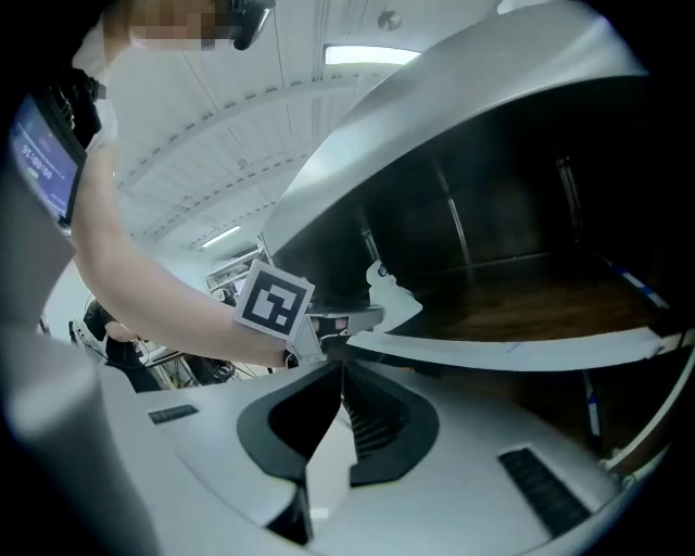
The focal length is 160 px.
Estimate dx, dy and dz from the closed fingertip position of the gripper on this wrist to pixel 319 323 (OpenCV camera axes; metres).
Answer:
(-0.026, 0.003, 0.084)

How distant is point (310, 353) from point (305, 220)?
0.196 metres

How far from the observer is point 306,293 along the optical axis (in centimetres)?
16.2

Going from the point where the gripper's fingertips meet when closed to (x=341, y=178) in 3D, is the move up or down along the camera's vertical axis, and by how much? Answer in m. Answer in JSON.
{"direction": "up", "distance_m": 0.167}

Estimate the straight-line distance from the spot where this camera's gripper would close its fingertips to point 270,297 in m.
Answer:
0.091

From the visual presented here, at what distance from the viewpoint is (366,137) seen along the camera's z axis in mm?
133

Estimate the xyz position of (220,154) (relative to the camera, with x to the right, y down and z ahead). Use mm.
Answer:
(-1745, -1679, 1595)

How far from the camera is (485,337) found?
0.169 metres

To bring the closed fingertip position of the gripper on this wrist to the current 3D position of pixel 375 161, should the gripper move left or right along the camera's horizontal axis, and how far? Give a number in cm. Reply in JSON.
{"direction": "right", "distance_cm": 3.4}

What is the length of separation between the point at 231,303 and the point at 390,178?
3.294 metres

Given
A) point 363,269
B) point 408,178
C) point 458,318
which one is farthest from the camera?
point 363,269

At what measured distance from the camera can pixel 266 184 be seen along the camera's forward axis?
2.670 metres

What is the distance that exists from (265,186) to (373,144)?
3.452 m

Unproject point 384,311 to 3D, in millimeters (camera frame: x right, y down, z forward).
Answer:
(53, 50, 228)

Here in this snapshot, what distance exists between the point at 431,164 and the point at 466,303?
250 mm

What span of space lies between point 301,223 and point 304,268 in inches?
9.22

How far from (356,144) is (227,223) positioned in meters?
4.432

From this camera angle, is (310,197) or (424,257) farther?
(424,257)

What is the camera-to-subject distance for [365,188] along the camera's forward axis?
7.10 inches

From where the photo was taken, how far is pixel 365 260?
2.190 ft

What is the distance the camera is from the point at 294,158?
244.2 cm

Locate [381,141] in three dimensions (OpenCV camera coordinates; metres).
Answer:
(0.032, -0.127, 0.126)

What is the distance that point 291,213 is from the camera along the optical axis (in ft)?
0.889

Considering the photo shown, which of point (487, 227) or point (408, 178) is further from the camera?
point (487, 227)

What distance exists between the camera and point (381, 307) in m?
0.227

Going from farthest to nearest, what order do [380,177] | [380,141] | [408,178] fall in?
[408,178]
[380,177]
[380,141]

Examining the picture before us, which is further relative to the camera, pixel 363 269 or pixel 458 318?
pixel 363 269
